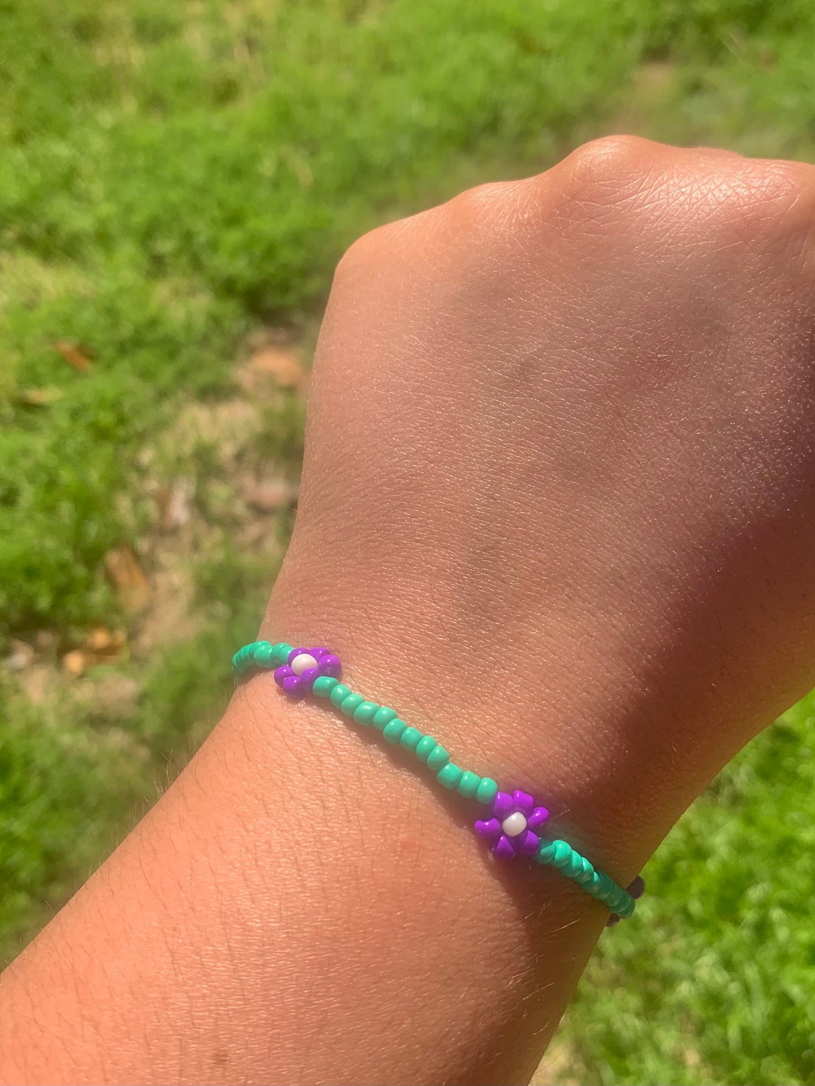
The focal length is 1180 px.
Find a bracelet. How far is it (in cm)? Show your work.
Pixel: (500, 804)
Opposite edges: (255, 641), (634, 908)
Apparent span = √((634 − 255)² + (908 − 641)²) = 464 px
True span ≈ 5.8 cm
Depth = focal length × true span / apparent span = 1180 × 5.8 / 464 = 14.8 cm
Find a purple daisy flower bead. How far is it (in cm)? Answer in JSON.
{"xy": [513, 824], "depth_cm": 14.4}
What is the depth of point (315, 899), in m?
0.142
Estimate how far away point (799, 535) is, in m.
0.152
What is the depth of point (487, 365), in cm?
16.4
